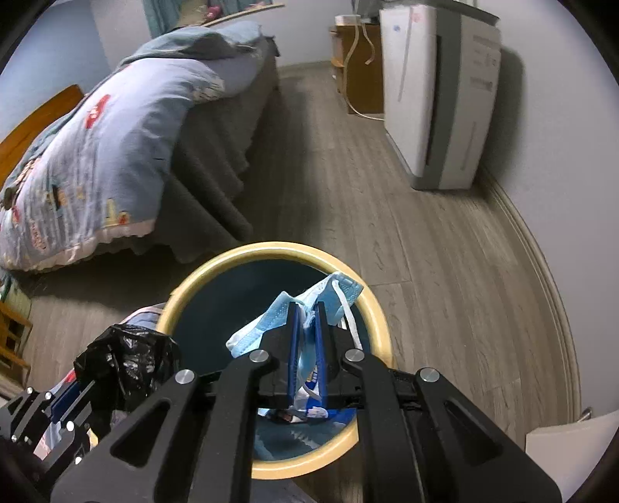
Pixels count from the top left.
> camera to the spot at (183, 217) longer than camera to the spot at (294, 182)? True or false?
False
> camera to the face mask at (329, 290) longer than camera to the bin at (375, 309)? True or false?
False
> camera to the white appliance at (437, 92) longer than camera to the spot at (501, 245)? True or false?
False
> camera to the spot at (219, 123) longer than camera to the spot at (361, 53)? True or false?
False
> camera to the spot at (276, 201) longer than camera to the spot at (240, 140)? True or false?
True
